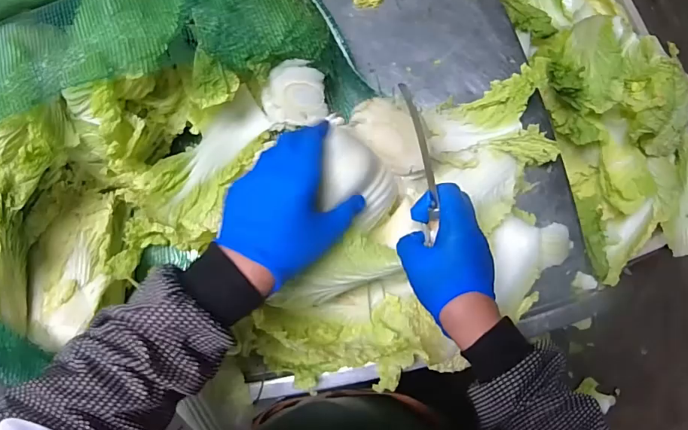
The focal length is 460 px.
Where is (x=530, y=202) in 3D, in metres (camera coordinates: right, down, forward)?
(0.223, -0.015, 0.521)

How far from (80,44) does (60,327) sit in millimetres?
317

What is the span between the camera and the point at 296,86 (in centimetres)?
50.8

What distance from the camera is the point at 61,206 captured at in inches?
19.37

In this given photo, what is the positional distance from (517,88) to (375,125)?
0.565 ft

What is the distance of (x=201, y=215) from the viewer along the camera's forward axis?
18.96 inches

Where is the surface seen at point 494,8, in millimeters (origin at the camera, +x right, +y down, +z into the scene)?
(203, -273, 547)

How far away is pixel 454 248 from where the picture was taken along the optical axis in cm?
37.1

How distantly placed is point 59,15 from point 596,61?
0.713 m

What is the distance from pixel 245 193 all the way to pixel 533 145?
12.87 inches

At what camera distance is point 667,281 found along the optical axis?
3.651 ft

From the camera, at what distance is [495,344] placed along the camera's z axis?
36.1 centimetres

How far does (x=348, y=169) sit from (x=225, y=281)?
14.2cm

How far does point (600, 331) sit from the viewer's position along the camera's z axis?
45.89 inches

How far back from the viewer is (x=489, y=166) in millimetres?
503

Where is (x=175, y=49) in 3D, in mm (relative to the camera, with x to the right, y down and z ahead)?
(-198, -196, 493)

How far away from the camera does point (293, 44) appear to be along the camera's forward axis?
472mm

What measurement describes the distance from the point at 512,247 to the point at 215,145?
0.362 metres
